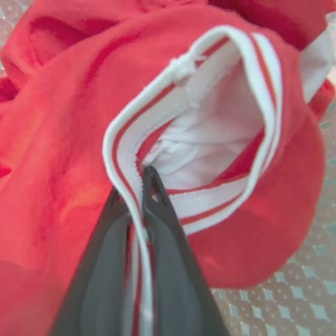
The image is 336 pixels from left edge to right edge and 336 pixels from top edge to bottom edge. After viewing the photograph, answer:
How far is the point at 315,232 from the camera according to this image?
0.476 ft

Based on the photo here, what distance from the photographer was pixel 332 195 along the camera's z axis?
0.146 meters

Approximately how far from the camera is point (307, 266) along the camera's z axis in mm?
140

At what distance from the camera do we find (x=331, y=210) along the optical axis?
143 mm

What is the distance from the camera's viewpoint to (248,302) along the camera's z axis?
0.158 metres

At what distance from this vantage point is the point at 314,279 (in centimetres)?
13.3

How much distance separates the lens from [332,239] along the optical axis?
13.4 cm
